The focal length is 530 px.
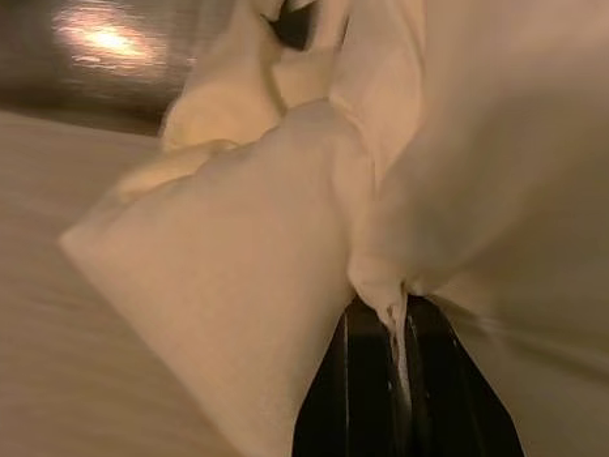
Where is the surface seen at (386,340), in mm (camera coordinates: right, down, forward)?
(13, 17, 82)

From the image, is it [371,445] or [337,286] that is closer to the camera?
[371,445]

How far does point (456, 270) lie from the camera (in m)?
0.094

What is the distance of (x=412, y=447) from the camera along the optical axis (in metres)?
0.070

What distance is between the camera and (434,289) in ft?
0.305

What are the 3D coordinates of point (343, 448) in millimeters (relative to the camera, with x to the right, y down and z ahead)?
(5, 28, 67)

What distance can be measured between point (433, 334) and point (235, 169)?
0.049 m

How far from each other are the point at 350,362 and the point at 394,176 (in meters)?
0.037

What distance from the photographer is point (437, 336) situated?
0.079 m

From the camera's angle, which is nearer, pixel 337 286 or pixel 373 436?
pixel 373 436

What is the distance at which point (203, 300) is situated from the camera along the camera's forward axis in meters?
0.100

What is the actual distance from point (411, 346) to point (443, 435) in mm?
16

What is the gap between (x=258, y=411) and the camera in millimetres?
95

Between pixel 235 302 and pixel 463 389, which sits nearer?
pixel 463 389

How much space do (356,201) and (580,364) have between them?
5.2 centimetres

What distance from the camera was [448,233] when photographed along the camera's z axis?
93 millimetres

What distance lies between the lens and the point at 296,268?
0.096 meters

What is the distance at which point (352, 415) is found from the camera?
0.234 ft

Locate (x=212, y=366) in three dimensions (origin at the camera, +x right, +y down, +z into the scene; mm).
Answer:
(-17, 25, 99)
